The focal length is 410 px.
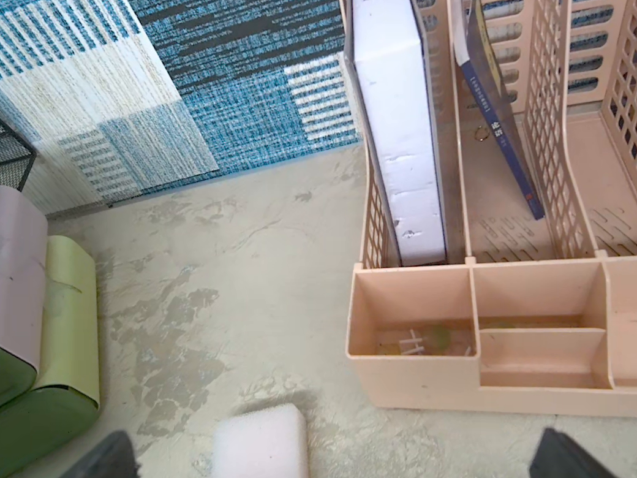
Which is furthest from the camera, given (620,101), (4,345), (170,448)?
(620,101)

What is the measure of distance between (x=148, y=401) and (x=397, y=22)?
14.83 inches

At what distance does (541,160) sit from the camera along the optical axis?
0.402m

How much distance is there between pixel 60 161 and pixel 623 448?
0.711 metres

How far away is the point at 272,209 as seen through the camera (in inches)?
20.50

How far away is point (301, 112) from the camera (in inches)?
22.05

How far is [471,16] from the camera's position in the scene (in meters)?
0.323

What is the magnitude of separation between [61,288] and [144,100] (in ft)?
0.815

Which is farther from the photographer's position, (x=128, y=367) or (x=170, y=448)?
(x=128, y=367)

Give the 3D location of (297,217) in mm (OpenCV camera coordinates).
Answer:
(-23, -25, 500)

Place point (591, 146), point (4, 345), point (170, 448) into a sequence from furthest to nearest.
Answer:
point (591, 146) → point (170, 448) → point (4, 345)

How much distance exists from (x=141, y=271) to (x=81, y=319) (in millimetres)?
97

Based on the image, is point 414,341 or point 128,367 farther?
point 128,367

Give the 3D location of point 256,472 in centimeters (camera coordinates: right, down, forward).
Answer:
(-4.4, 16.0, 31.1)

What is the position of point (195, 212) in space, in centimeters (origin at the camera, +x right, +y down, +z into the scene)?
(-16.5, -3.4, 56.4)

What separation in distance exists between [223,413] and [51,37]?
1.470 ft

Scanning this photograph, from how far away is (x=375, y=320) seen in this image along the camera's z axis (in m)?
0.346

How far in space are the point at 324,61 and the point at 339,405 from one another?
37.4 cm

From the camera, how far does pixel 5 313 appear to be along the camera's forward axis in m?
0.340

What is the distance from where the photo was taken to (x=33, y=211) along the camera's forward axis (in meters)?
0.448

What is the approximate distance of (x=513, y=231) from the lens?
39.5 cm

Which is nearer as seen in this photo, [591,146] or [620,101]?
[620,101]

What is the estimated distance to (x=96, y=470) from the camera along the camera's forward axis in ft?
0.282
